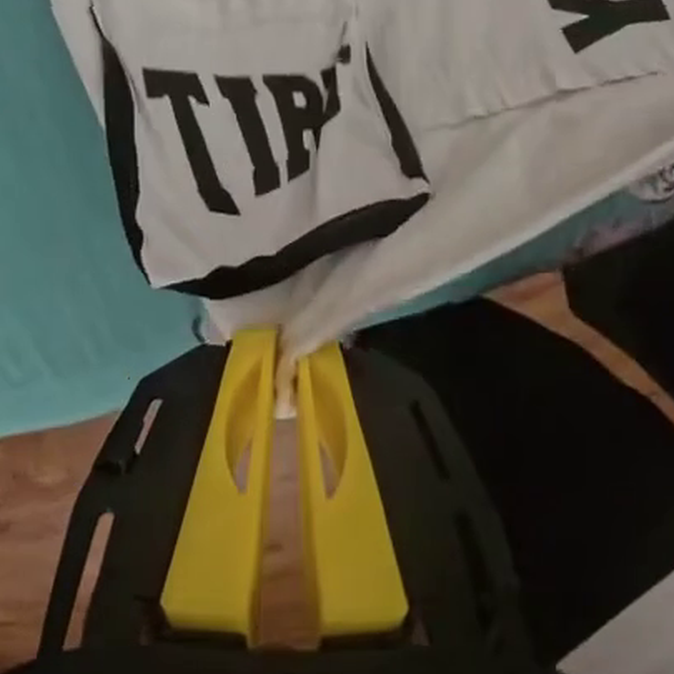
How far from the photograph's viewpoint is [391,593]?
0.214ft

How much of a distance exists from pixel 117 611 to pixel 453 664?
0.048m

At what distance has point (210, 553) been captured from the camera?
0.068m

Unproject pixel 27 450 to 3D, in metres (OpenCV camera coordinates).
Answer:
(-0.924, 0.342, 1.188)

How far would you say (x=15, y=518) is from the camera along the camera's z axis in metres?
1.257

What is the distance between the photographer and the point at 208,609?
61mm

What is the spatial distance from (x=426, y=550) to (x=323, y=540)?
1.7 centimetres

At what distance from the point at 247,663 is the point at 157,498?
3.5 cm

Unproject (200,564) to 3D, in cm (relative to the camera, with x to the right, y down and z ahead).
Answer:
(-2.1, 3.6, 6.6)

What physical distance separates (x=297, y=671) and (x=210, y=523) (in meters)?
0.030

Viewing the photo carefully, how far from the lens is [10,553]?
1.296 meters

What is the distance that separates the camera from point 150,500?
74 millimetres

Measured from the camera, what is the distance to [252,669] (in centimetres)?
4.9

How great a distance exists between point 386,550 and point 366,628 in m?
0.013

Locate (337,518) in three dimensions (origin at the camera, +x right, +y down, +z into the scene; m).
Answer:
(0.000, 0.030, 0.075)

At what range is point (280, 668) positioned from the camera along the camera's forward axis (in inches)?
1.94

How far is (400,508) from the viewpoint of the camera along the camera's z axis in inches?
3.07
